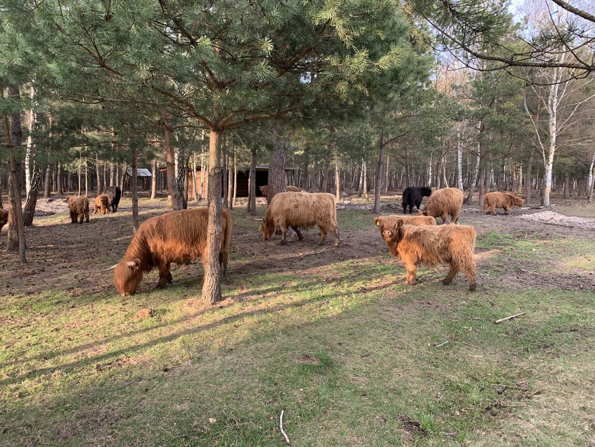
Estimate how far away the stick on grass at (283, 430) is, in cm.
263.1
